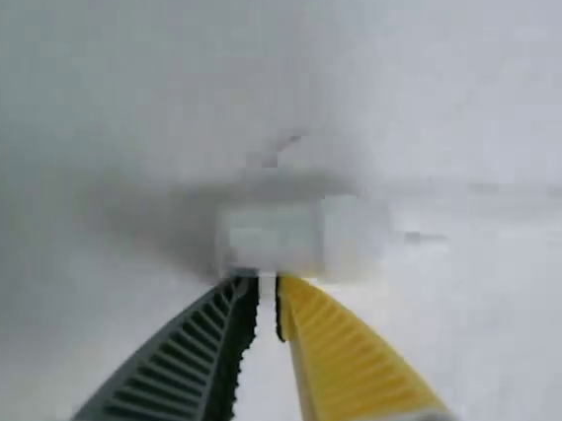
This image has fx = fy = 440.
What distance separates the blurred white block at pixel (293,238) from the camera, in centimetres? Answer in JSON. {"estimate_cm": 11.6}
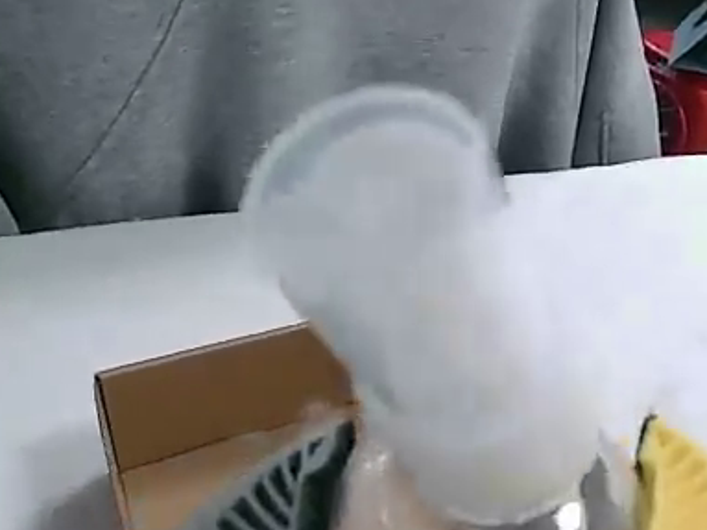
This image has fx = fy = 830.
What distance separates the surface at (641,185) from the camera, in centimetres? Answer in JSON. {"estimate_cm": 53.2}
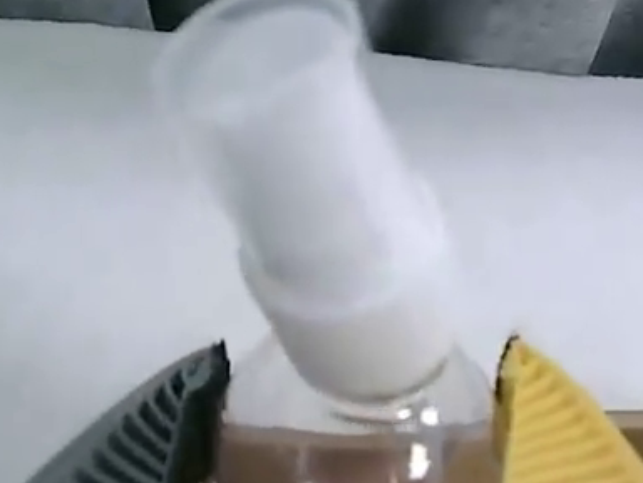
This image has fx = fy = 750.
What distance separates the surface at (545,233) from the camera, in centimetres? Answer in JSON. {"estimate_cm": 22.4}
